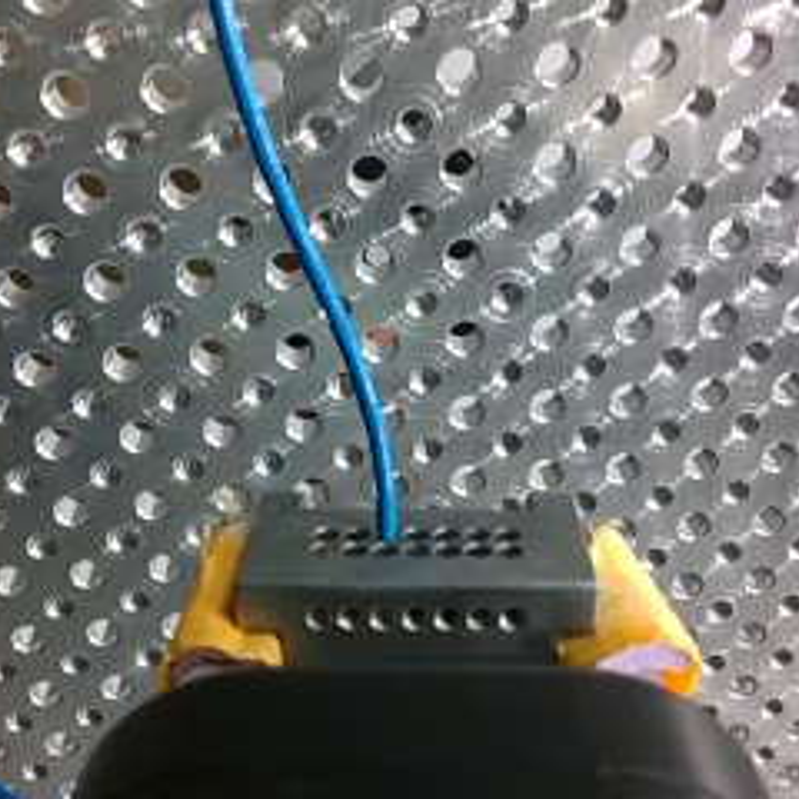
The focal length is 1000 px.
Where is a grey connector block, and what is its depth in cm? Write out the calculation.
Pixel: (461, 594)
Edge pixels: (240, 582), (593, 577)
Span in pixels = sqrt((593 - 240)**2 + (582 - 577)**2) = 353 px
Real span ~ 4.0 cm
Distance = focal length * real span / span in pixels = 1000 * 4.0 / 353 = 11.3 cm
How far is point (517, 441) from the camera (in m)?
0.254
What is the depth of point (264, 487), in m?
0.254
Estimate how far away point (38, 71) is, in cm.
20.2
